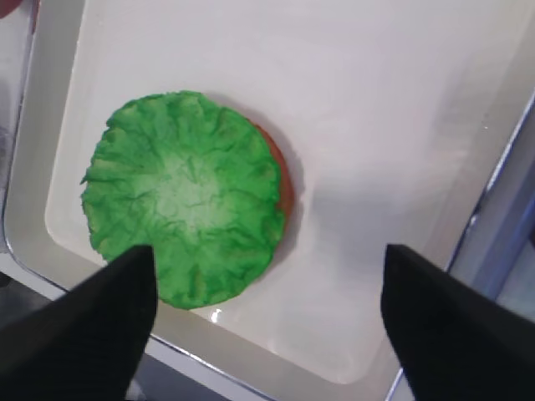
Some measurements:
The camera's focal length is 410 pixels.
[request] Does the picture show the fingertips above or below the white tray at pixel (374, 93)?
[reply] below
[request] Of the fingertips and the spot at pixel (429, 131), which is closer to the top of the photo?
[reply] the spot at pixel (429, 131)
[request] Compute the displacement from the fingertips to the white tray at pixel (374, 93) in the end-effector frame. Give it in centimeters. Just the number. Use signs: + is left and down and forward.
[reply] [-5.3, -3.7, 10.1]
